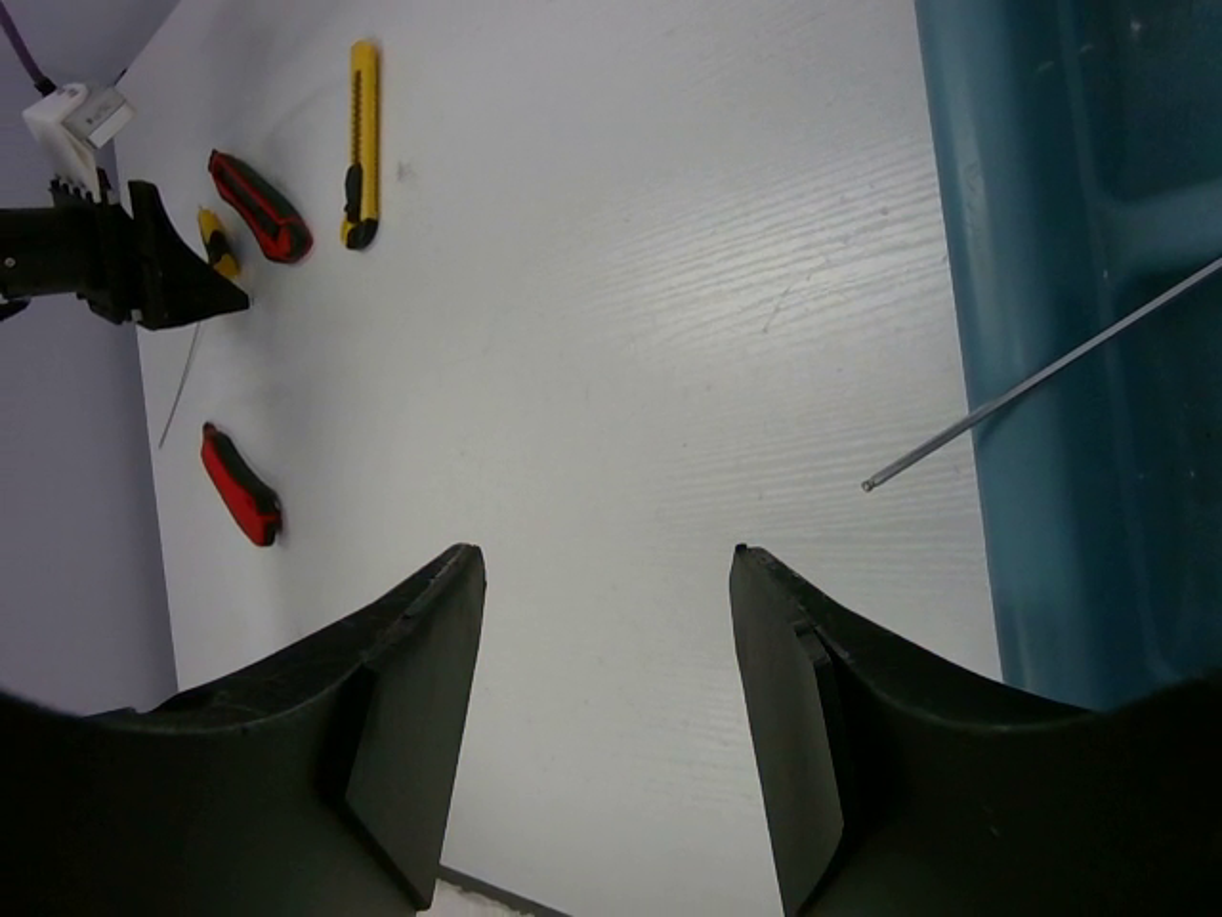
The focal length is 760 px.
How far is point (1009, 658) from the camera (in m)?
0.174
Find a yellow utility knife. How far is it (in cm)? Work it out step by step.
Location: (363, 157)
Endpoints: (359, 249), (370, 43)
Apparent size = sqrt((370 - 359)^2 + (249 - 43)^2) = 206 px
Physical size ≈ 12.6 cm
Distance = focal length * physical size / apparent size = 760 * 12.6 / 206 = 46.5 cm
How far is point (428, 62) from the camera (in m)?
0.438
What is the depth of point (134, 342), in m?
0.798
